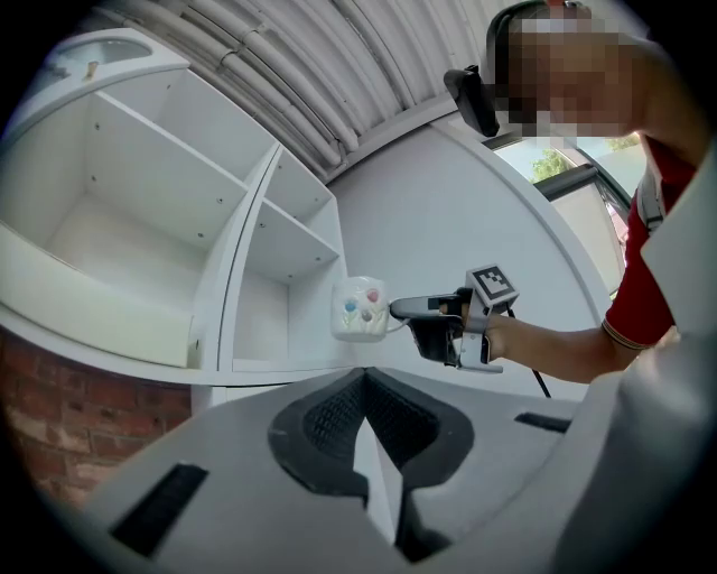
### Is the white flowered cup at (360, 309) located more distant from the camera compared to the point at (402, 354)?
Nope.

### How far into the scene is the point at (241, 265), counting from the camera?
The depth at the point at (241, 265) is 22 centimeters.

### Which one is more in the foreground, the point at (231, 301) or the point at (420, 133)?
Comparing the point at (231, 301) and the point at (420, 133), the smaller distance from the camera belongs to the point at (231, 301).

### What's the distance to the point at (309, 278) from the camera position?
Relative to the camera, the point at (309, 278) sits at a depth of 54 centimeters.

